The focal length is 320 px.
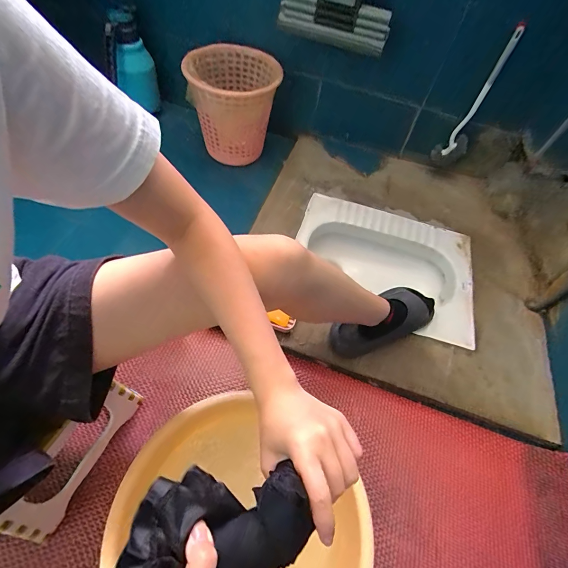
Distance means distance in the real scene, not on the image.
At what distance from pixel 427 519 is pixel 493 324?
466mm

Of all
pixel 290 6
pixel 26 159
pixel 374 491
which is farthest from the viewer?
pixel 290 6

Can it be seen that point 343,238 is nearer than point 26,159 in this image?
No

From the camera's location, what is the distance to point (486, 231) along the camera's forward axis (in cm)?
99.9

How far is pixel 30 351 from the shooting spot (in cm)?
36.6

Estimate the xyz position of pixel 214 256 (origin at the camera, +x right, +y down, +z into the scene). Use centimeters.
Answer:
(-7.0, -2.7, 32.3)

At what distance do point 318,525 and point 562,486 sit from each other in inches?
26.23

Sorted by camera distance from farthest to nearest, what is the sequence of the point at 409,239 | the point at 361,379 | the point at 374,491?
1. the point at 409,239
2. the point at 361,379
3. the point at 374,491

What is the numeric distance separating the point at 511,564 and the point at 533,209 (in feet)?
2.81

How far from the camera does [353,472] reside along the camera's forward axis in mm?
286

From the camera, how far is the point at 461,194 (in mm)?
1066

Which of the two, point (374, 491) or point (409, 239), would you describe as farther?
point (409, 239)

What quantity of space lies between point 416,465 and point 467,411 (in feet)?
0.52

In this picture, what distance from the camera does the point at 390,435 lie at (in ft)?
2.23

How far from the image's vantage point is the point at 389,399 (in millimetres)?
721

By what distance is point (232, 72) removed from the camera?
1.05 m

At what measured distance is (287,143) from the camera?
1.13 metres

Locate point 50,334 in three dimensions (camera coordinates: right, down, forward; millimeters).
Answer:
(-269, 59, 375)

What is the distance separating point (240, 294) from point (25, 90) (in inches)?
8.50

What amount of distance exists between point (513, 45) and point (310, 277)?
86.4 centimetres

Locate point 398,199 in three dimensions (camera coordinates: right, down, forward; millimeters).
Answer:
(375, -277, 1065)

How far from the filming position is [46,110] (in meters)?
0.20
